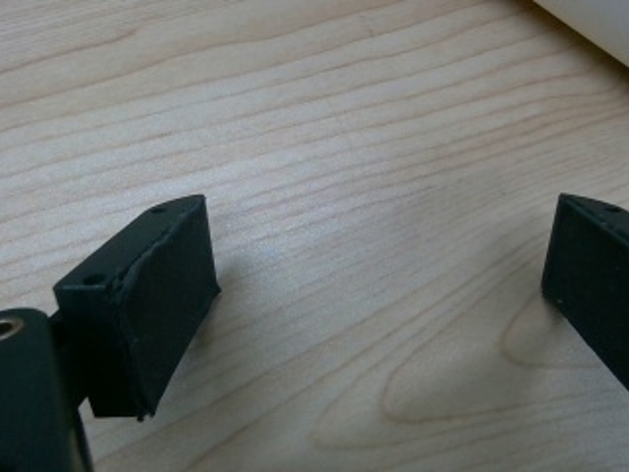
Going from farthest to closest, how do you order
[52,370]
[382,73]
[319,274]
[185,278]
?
[382,73]
[319,274]
[185,278]
[52,370]

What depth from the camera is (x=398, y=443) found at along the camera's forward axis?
0.290ft

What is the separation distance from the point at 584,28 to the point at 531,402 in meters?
0.106

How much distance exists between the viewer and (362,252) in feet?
0.351

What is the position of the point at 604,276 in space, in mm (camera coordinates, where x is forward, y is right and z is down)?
(71, 52, 7)

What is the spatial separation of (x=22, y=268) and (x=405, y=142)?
103 mm

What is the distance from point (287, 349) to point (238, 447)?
0.073 ft

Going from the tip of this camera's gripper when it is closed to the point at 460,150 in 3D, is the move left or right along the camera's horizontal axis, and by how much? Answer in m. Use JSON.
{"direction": "right", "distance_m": 0.026}

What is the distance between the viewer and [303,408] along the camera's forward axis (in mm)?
93

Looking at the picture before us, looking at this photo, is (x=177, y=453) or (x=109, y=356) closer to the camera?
(x=109, y=356)

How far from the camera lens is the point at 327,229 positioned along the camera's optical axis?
0.361ft

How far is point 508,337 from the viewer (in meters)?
0.096

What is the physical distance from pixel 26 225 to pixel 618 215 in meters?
0.136

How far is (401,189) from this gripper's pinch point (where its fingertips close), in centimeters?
1.3

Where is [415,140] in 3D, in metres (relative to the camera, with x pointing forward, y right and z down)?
(0.119, 0.029, -0.027)

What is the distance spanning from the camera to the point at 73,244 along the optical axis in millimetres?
112

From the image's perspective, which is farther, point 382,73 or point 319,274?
point 382,73

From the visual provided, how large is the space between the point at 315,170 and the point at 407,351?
0.175 feet

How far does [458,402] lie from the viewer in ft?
0.298

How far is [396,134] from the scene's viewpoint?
0.120 metres

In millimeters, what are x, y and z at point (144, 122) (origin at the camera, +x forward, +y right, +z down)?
(126, -48, -32)

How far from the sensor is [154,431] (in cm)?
9.3

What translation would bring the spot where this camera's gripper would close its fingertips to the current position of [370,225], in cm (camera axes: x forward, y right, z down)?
(0.3, -0.1, 0.2)

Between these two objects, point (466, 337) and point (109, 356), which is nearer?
point (109, 356)

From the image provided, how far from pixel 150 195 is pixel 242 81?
0.044 meters

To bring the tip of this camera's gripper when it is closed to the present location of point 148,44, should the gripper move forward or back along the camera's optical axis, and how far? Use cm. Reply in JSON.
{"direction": "forward", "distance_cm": 3.1}

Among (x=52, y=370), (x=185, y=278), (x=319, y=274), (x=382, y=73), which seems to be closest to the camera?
(x=52, y=370)
